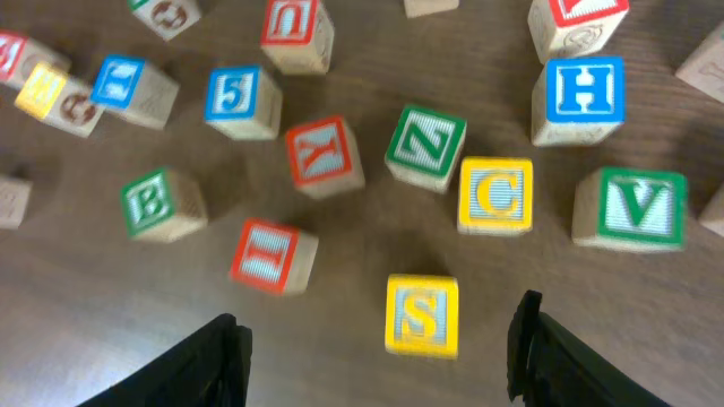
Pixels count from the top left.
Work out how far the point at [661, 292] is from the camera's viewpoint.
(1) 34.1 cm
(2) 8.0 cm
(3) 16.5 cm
(3)
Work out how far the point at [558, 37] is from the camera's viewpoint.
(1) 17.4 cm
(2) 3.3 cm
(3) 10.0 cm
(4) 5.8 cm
(1)
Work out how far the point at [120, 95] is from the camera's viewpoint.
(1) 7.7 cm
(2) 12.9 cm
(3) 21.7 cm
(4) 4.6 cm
(3)
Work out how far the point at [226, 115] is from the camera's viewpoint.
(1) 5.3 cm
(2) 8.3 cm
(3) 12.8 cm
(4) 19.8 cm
(4)
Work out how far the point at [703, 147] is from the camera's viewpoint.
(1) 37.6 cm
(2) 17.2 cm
(2)
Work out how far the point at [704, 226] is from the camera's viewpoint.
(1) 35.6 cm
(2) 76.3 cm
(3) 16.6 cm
(3)
